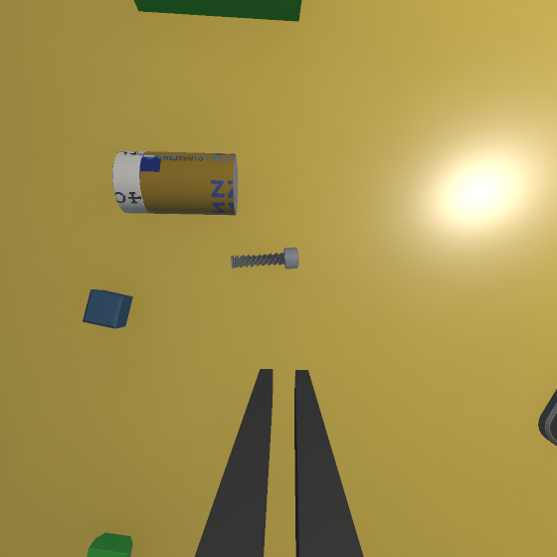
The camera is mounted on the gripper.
- the battery located at (x=176, y=182) depth: 18.4 cm.
- distance from camera to the bolt located at (x=268, y=259): 20.7 cm.
- depth at the block located at (x=107, y=308): 19.4 cm.
- estimated depth of the surface at (x=258, y=89): 22.1 cm.
- measured distance the block located at (x=107, y=308) to the battery located at (x=176, y=182): 7.7 cm.
- the surface at (x=327, y=197) distance from lens: 22.0 cm.
- camera range to the surface at (x=39, y=57): 21.6 cm.
